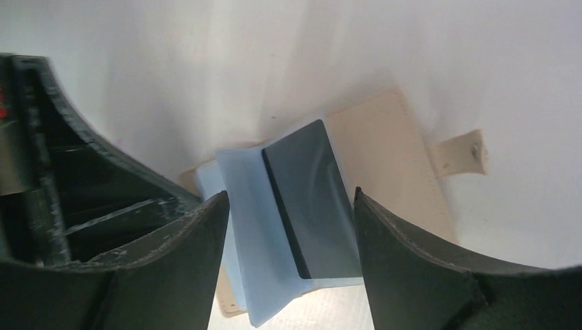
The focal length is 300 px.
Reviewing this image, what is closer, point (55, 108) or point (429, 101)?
point (55, 108)

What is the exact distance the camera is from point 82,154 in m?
0.132

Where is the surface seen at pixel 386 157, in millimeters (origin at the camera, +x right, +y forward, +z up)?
(59, 189, 5)

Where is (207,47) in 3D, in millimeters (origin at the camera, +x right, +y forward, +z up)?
(-59, 202, 81)

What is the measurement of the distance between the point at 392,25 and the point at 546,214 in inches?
5.88

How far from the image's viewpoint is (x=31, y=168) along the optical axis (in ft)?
0.377

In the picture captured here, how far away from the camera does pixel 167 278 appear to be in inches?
3.02

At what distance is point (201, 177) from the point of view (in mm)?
199

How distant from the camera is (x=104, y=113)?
215 millimetres

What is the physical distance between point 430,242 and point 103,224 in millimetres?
153

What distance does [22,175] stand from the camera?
11.2 cm

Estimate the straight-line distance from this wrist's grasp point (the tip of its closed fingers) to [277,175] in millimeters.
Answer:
45

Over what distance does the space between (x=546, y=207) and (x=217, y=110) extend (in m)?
0.217

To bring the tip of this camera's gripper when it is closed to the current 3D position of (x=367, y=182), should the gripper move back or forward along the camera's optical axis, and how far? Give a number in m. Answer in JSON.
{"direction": "forward", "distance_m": 0.042}

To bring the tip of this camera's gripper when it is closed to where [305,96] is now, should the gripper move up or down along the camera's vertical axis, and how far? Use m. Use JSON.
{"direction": "up", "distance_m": 0.062}

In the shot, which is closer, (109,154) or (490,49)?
(109,154)

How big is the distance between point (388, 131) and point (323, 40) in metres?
0.071

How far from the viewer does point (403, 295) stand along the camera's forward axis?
3.28 inches

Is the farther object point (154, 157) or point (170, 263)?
point (154, 157)

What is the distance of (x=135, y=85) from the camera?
21.1 cm

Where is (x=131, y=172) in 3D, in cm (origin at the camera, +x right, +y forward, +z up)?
(-8.5, 15.4, -0.4)

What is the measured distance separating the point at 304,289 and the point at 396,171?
0.319 ft

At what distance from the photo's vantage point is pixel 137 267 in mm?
63

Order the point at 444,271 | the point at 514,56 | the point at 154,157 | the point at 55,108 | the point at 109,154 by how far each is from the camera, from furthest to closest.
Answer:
1. the point at 154,157
2. the point at 514,56
3. the point at 109,154
4. the point at 55,108
5. the point at 444,271

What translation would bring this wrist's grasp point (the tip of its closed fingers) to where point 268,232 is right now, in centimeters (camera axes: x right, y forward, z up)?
(-1.5, 3.7, -2.6)

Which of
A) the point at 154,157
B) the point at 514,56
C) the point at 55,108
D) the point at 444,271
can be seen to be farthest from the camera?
the point at 154,157

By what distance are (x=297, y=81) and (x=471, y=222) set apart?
142mm
